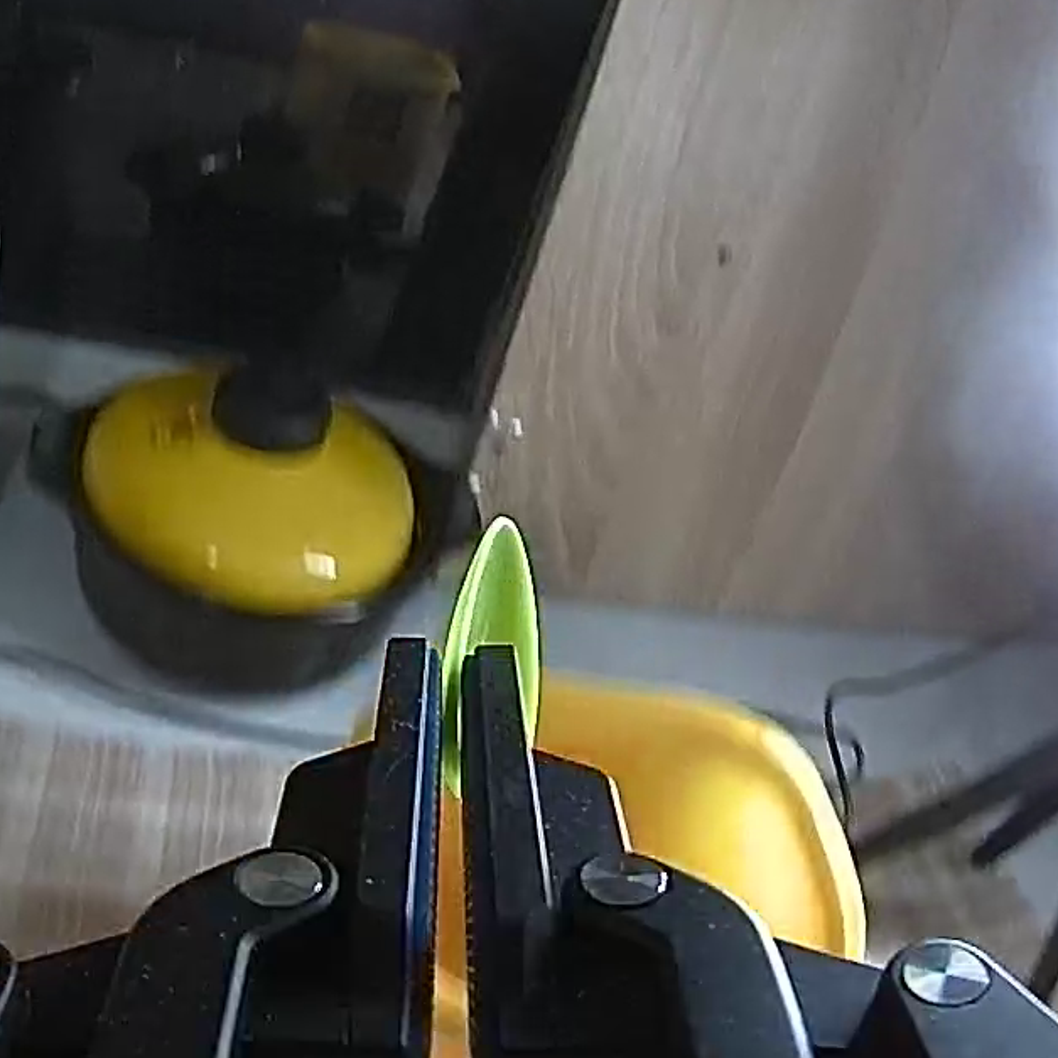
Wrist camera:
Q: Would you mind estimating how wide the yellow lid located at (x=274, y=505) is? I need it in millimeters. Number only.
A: 95
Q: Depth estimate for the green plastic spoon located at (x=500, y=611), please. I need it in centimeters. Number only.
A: 13.7
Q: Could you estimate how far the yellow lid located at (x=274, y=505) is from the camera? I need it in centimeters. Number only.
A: 39.9
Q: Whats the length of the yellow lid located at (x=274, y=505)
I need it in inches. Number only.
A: 5.6
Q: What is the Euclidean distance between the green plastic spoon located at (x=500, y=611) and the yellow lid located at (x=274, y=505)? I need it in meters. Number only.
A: 0.273
